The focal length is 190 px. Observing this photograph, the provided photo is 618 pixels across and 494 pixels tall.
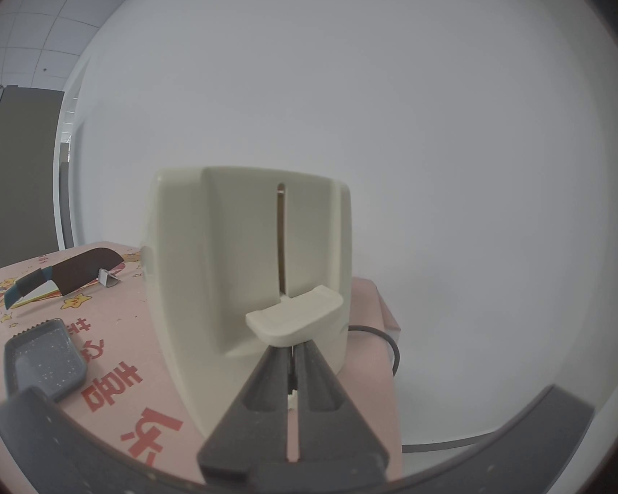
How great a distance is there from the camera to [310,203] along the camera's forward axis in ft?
0.338

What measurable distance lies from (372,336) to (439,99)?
440mm

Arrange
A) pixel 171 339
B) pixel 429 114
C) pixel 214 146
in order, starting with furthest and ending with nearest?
pixel 214 146, pixel 429 114, pixel 171 339

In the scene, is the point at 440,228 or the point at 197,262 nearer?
the point at 197,262

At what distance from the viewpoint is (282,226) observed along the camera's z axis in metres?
0.095

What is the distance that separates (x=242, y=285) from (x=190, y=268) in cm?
2.5

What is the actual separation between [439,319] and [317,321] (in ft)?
1.352

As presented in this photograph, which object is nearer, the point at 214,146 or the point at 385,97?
the point at 385,97

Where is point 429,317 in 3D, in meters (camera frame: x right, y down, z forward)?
(0.265, 0.155, 0.363)

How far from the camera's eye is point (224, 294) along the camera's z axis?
0.076 meters

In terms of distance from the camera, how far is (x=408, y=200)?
0.330 metres

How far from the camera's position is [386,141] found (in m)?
0.313

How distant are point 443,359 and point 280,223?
0.532 m

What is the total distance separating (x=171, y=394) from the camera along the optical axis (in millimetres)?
106

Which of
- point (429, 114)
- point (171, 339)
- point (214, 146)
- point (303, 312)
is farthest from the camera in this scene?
point (214, 146)

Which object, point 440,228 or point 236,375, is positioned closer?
point 236,375

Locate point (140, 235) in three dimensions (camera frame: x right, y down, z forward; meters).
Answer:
(-0.606, -0.038, 0.524)

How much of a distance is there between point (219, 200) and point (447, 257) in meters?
0.413

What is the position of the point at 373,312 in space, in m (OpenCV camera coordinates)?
(0.091, 0.093, 0.252)

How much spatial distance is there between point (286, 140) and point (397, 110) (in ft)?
0.751

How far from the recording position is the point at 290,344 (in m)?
0.077

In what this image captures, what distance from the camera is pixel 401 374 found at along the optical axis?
40.4 centimetres

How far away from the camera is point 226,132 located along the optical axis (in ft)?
1.207
